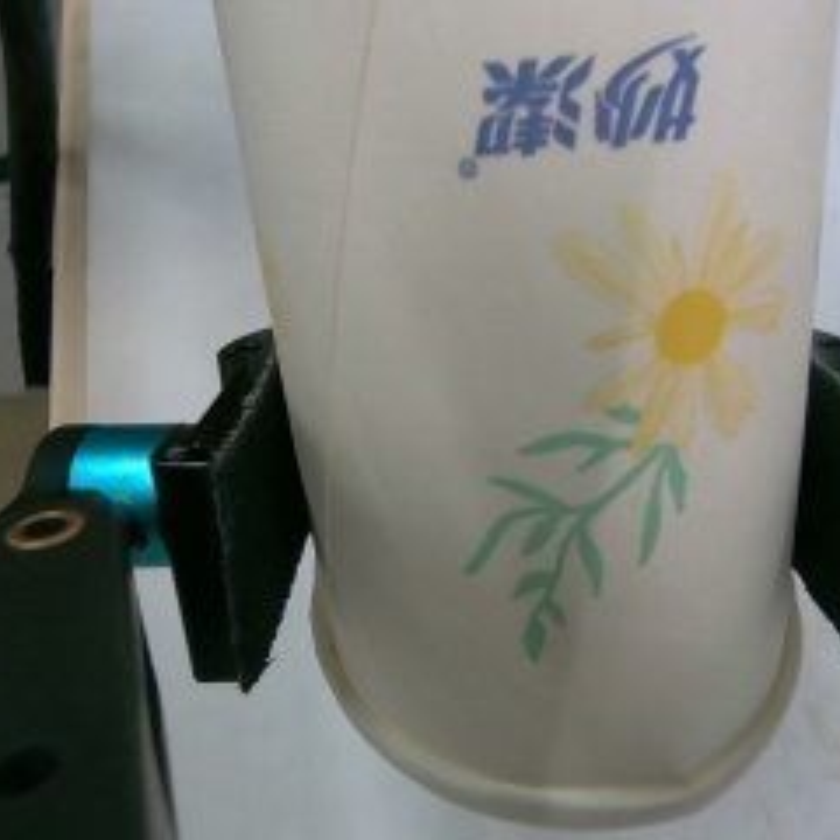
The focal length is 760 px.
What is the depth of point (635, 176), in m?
0.06
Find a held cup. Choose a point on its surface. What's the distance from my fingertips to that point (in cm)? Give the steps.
Where the fingertips would meet: at (531, 463), depth ≈ 11.2 cm
Held cup: at (526, 404), depth ≈ 7.1 cm
Forward = object depth − fingertip depth = 7.1 − 11.2 = -4.1 cm
Right of the fingertips ≈ -0.4 cm
Down from the fingertips ≈ -0.8 cm
Distance = √(forward² + right² + down²) = √((-4.1)² + (-0.4)² + (-0.8)²) = 4.2 cm
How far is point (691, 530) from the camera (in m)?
0.08
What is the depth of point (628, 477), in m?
0.07
